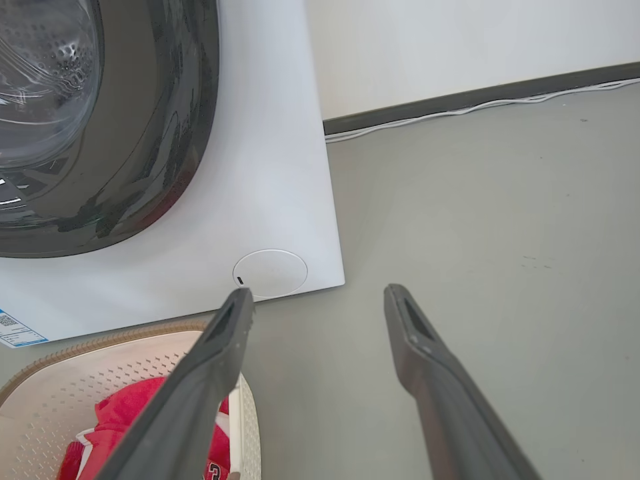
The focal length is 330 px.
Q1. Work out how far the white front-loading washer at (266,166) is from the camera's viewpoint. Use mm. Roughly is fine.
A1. approx. 338 millimeters

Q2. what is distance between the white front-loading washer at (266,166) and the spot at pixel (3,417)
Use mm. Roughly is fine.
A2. approx. 398 millimeters

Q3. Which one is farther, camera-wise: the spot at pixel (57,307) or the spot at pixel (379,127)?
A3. the spot at pixel (379,127)

